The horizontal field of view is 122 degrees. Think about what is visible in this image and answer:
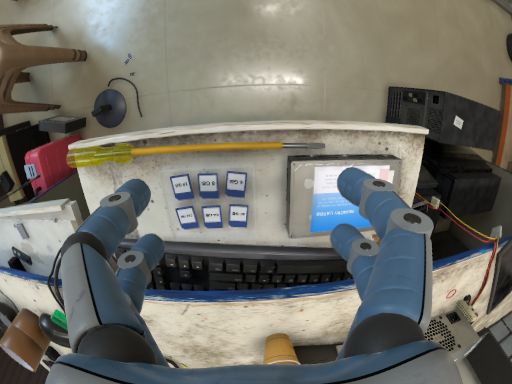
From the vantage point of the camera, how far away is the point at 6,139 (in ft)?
1.860

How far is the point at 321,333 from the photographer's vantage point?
28.3 centimetres

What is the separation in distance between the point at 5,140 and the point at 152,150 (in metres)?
0.937

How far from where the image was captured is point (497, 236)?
0.835 feet

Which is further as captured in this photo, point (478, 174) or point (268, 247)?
point (478, 174)

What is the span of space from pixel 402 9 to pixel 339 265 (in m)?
1.104

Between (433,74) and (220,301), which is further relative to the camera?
(433,74)

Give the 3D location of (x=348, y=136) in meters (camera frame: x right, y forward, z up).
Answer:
(0.112, 0.272, 0.067)

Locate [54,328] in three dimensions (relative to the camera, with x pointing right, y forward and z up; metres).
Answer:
(-0.331, 0.249, -0.224)

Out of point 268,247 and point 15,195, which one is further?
point 15,195

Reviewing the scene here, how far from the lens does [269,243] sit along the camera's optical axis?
0.328 metres

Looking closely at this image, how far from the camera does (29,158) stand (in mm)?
589

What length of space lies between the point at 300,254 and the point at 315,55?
0.786 meters

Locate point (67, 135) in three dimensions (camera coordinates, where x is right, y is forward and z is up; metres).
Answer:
(-0.870, 0.850, 0.261)

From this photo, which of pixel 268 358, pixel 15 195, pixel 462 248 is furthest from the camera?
pixel 462 248

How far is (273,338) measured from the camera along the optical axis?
0.267 metres

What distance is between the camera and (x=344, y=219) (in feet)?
0.939

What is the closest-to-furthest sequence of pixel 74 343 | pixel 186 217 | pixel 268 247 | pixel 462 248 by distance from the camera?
pixel 74 343
pixel 186 217
pixel 268 247
pixel 462 248

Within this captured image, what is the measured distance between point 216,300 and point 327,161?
0.646 ft

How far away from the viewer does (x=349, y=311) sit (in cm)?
26.6

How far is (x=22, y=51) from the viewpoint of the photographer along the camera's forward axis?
1.299 feet

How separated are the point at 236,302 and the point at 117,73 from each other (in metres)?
0.958

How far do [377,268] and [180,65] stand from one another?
3.070 ft
